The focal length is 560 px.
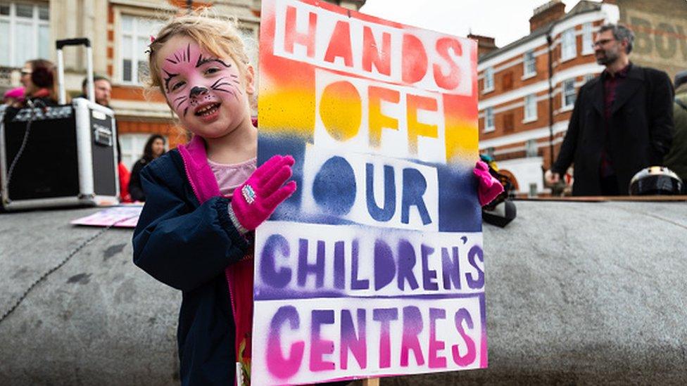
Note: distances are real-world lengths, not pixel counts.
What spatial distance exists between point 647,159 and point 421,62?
8.11 ft

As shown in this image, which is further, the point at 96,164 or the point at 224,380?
the point at 96,164

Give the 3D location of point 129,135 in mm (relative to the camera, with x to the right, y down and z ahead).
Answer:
(-5487, -1482, 14375)

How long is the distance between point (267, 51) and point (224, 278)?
1.71 feet

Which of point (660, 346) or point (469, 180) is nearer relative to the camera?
point (469, 180)

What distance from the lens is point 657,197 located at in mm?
2963

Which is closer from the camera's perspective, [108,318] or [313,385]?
[313,385]

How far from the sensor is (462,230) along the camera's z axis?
4.91ft

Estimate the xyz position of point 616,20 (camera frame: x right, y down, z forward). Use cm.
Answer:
(1240, -787, 2544)

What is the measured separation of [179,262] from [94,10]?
1498 centimetres

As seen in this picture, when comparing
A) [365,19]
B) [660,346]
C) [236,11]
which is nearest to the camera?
[365,19]

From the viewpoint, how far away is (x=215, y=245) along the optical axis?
1.11 meters

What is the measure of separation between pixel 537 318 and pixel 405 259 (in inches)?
34.3

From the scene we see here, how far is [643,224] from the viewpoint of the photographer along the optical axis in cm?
254

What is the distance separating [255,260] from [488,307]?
1.16 metres

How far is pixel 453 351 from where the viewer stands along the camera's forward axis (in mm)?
1393

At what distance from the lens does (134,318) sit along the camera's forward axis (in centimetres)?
201

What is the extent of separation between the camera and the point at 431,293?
1405 millimetres

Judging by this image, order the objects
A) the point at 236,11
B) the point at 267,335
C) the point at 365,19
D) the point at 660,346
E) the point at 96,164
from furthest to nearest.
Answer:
the point at 236,11, the point at 96,164, the point at 660,346, the point at 365,19, the point at 267,335

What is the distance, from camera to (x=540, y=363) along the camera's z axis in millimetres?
1928

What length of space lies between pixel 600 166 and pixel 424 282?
104 inches

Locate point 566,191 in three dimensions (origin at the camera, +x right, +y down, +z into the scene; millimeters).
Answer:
(4757, -30, 11914)

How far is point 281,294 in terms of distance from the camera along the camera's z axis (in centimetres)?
121
